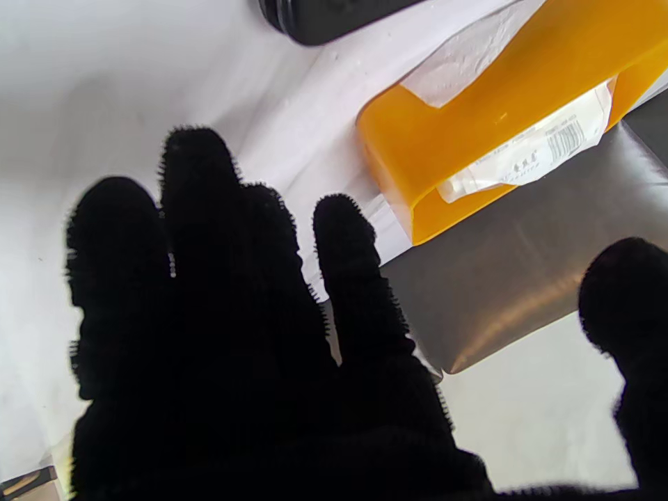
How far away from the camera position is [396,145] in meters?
0.197

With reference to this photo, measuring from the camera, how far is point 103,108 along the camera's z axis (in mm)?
129

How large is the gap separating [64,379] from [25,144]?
0.936ft

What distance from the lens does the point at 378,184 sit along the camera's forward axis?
27.8 cm

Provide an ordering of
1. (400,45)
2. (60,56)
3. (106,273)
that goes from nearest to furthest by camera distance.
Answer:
(106,273), (60,56), (400,45)

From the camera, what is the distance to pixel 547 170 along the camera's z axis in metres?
0.242

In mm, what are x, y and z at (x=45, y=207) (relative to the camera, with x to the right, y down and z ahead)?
(-120, -18, 152)

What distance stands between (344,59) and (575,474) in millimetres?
526

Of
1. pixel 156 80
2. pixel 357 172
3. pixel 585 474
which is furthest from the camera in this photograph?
pixel 585 474

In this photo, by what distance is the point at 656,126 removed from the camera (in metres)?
0.521

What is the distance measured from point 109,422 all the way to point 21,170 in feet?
0.364

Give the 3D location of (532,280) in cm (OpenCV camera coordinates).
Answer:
(26.3, 4.0, 51.6)

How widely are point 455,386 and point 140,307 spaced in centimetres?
50.3

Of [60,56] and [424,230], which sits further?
[424,230]

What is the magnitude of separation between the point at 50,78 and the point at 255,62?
0.069m

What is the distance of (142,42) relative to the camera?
0.384 ft

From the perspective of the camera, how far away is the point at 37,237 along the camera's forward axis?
165mm

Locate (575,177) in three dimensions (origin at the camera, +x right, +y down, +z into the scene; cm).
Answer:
(33.1, -10.1, 53.5)

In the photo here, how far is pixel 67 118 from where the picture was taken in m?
0.125

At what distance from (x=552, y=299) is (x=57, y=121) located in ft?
1.788

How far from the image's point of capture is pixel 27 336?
233mm

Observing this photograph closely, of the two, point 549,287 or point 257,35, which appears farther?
point 549,287

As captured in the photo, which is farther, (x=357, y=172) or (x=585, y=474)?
(x=585, y=474)
